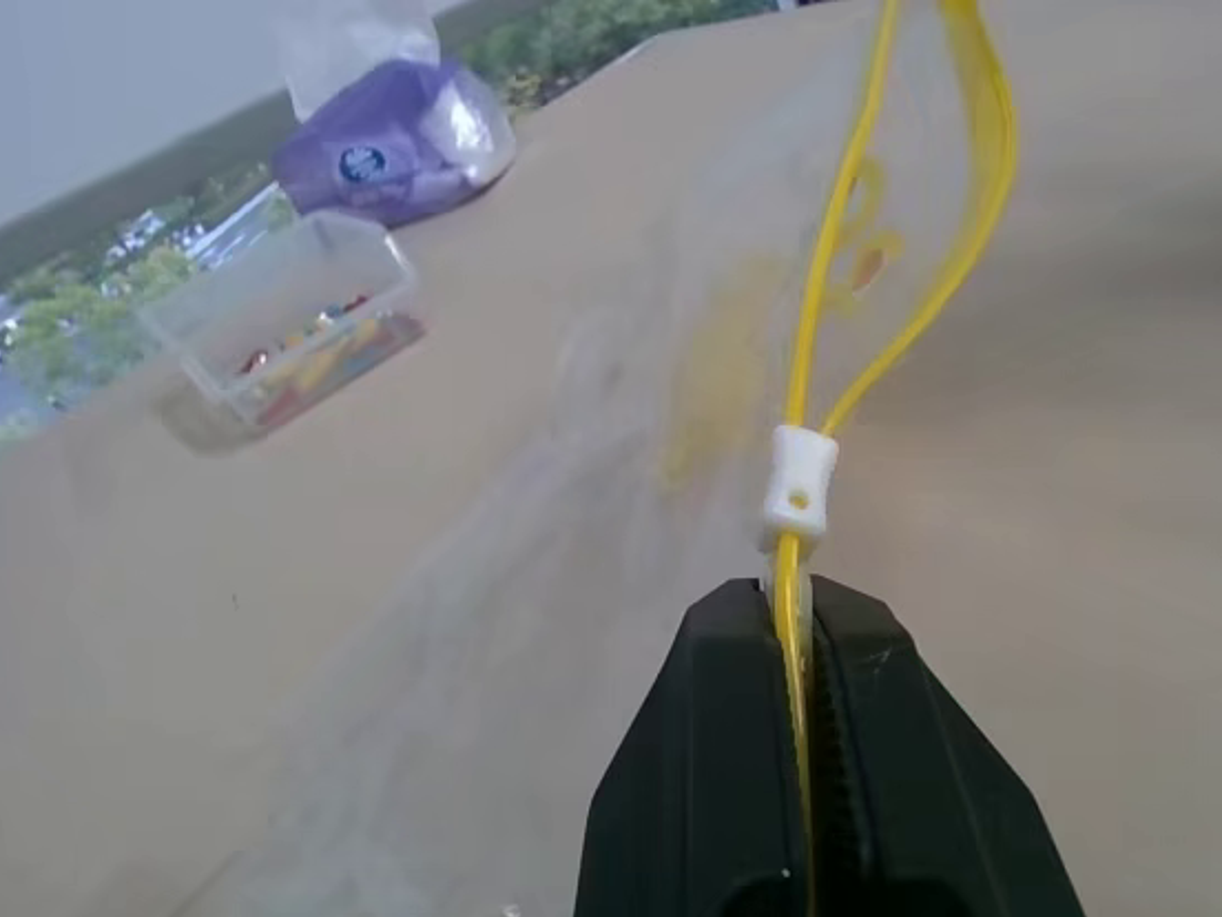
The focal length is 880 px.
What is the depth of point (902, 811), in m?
0.06
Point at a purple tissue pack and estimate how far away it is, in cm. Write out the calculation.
Pixel: (415, 138)
Opposite edges: (301, 213), (487, 89)
Size in the image = √((487 - 301)² + (213 - 89)²) = 224 px
Real size ≈ 13.4 cm
Depth = focal length × real size / size in the image = 880 × 13.4 / 224 = 52.6 cm
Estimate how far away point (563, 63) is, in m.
0.82
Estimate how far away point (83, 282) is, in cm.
59.2
